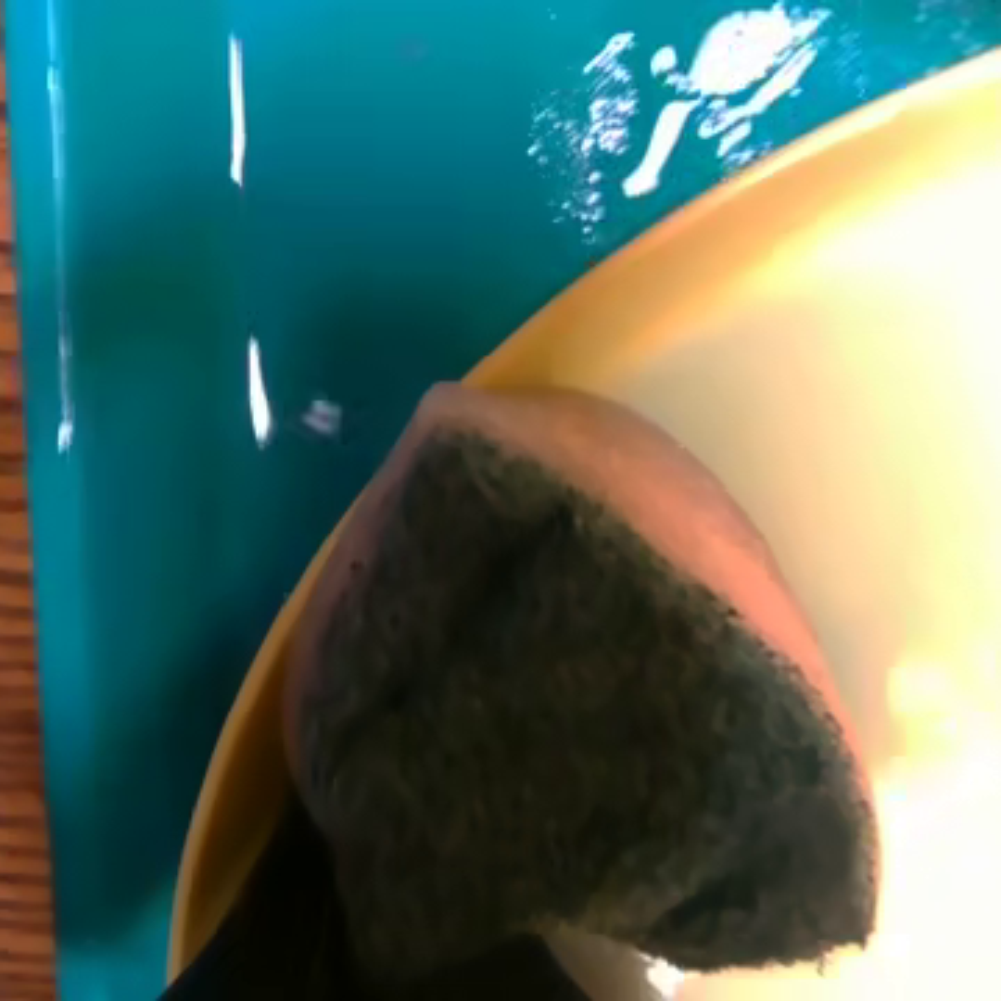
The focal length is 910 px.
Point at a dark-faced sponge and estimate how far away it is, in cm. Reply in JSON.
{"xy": [582, 696], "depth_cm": 7.1}
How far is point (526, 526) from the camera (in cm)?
7.2
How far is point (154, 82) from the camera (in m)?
0.083
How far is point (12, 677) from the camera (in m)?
0.103
